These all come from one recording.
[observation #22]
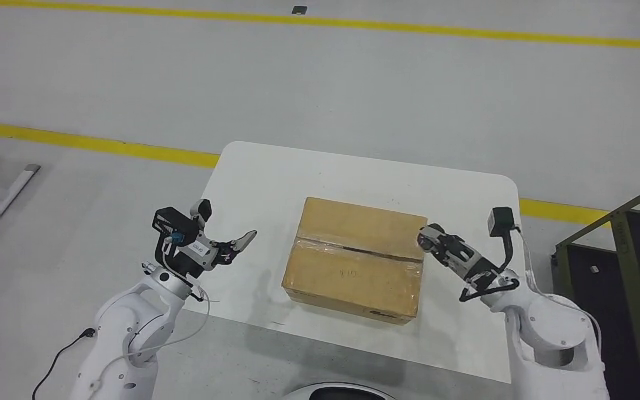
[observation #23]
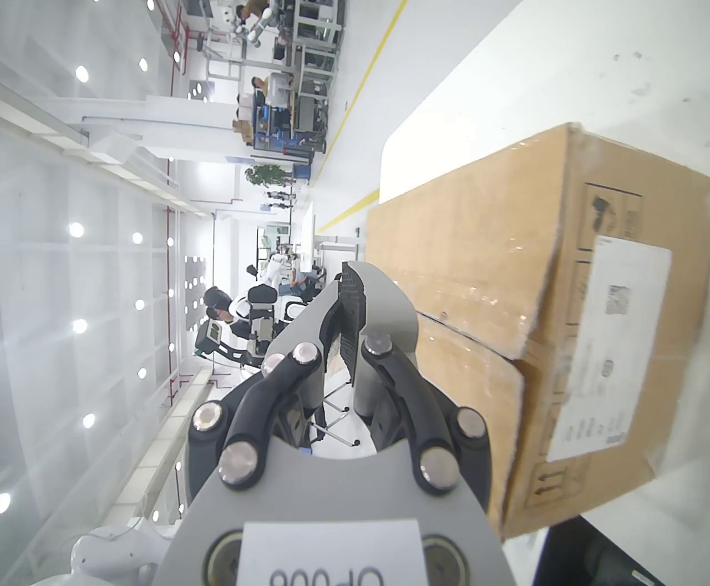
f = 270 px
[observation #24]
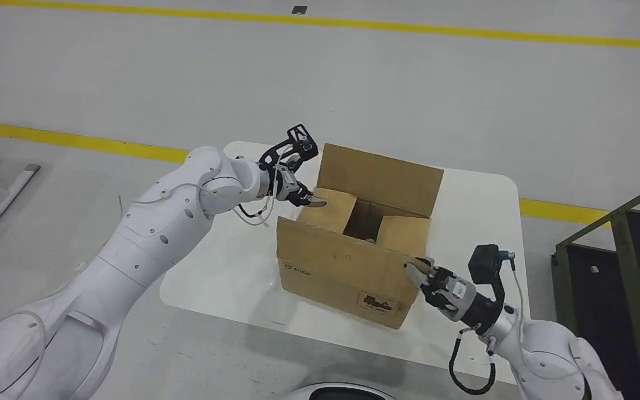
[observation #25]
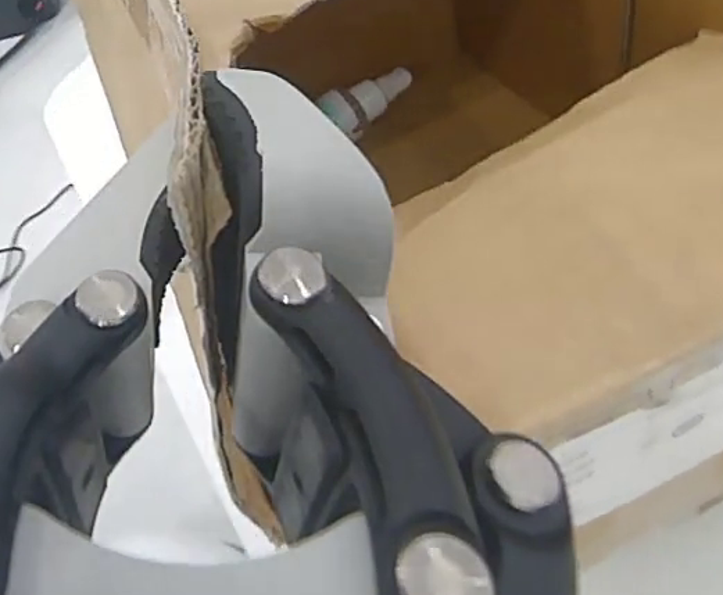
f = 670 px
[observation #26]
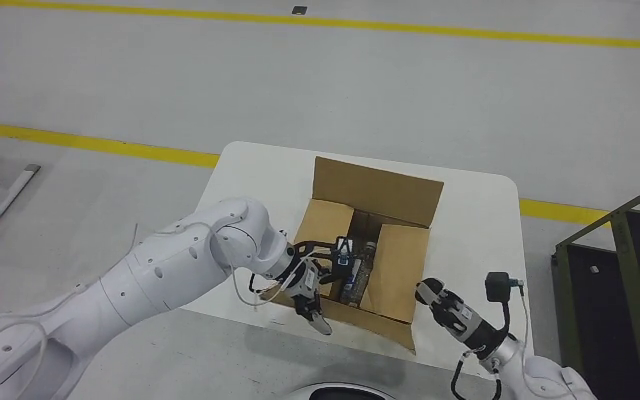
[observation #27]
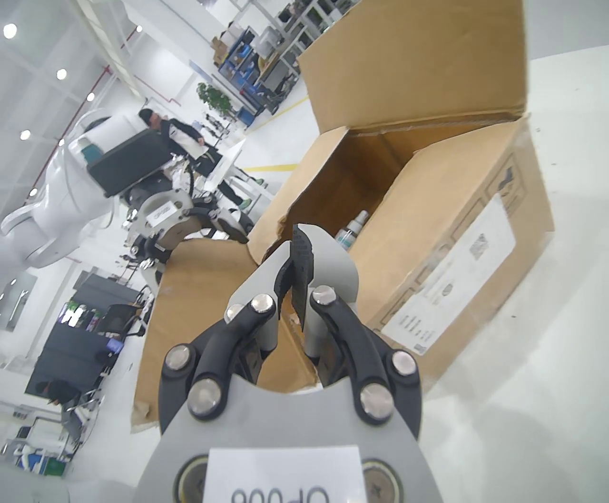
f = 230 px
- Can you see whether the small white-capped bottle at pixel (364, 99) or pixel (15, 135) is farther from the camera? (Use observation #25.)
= pixel (15, 135)
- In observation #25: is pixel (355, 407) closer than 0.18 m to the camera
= Yes
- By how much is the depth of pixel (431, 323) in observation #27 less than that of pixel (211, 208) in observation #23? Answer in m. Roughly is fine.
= 7.0
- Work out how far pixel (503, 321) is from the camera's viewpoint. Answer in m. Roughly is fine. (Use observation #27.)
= 0.2
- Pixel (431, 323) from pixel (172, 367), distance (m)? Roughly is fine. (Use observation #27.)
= 0.2
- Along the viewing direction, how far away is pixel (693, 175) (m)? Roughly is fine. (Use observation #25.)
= 0.2
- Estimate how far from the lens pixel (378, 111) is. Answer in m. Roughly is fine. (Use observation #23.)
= 2.5
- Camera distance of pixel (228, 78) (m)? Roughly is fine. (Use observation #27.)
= 4.8
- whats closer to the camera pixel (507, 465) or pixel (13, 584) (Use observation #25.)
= pixel (13, 584)
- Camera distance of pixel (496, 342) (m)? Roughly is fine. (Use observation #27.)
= 0.2
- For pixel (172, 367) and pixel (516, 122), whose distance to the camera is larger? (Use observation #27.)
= pixel (516, 122)
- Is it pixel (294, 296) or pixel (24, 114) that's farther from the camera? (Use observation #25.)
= pixel (24, 114)
